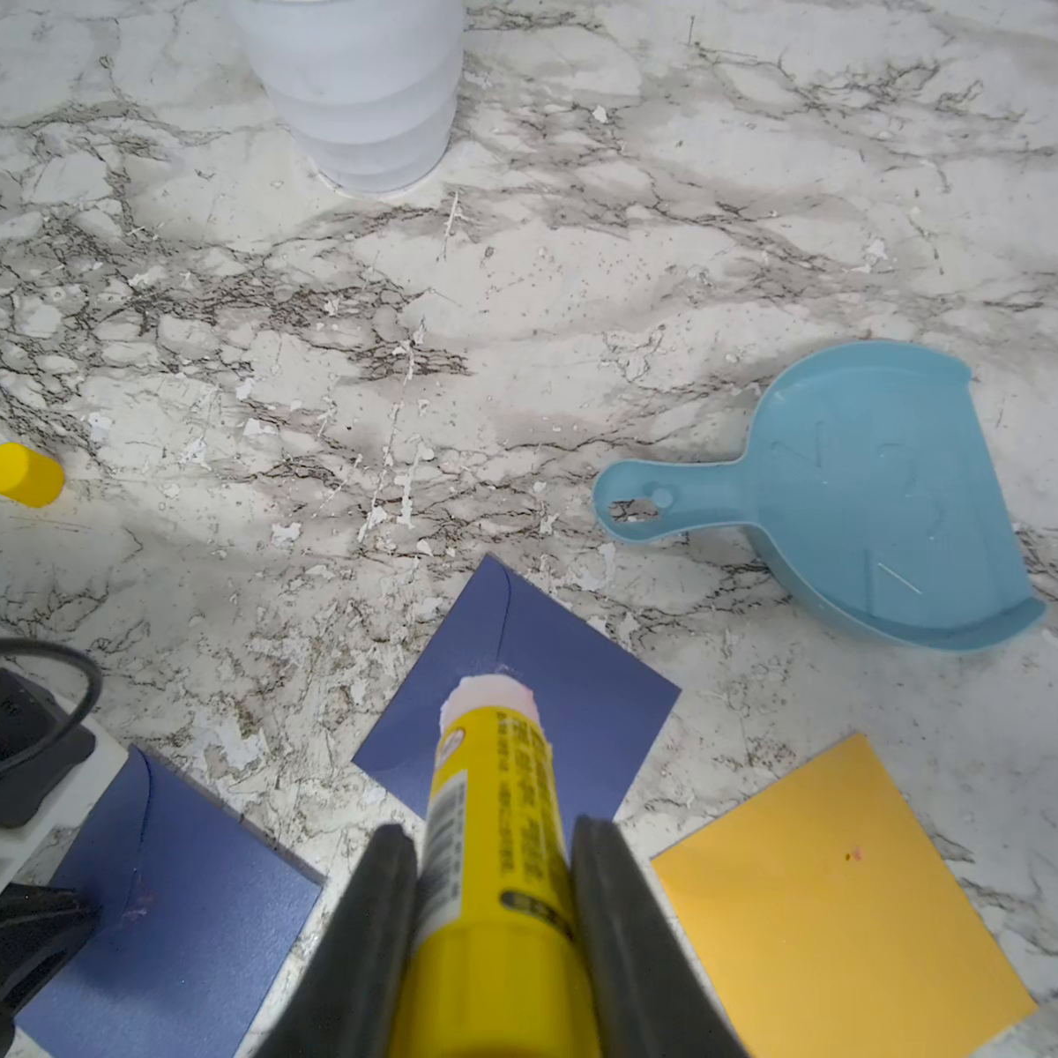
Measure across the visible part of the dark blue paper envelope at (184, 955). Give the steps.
True size ~ 10.9 cm
Opposite edges: (54, 878), (262, 1001)
Apparent size = sqrt((262 - 54)**2 + (1001 - 878)**2) = 242 px
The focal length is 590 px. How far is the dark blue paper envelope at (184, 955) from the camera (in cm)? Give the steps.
Depth = focal length * true size / apparent size = 590 * 10.9 / 242 = 26.6 cm
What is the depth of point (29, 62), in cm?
41.7
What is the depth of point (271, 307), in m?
0.349
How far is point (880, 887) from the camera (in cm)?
24.9
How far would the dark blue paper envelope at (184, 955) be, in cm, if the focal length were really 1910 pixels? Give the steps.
Depth = focal length * true size / apparent size = 1910 * 10.9 / 242 = 86.0 cm
